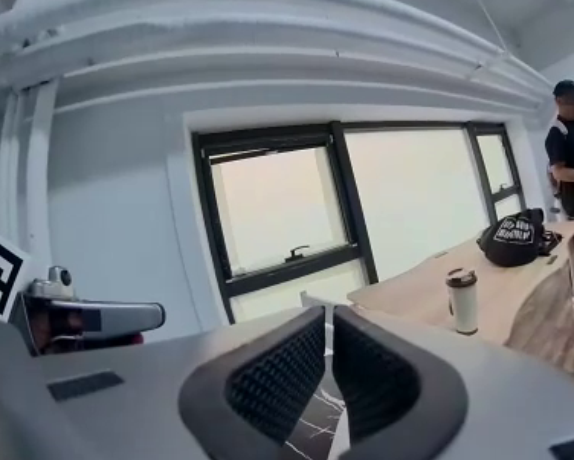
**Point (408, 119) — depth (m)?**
1.625 m

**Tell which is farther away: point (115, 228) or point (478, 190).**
point (478, 190)

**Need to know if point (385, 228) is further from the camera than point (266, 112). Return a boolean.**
true

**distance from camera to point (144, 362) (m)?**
0.064 m

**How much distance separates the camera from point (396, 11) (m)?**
0.682 m

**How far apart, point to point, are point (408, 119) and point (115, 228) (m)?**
2.120 m

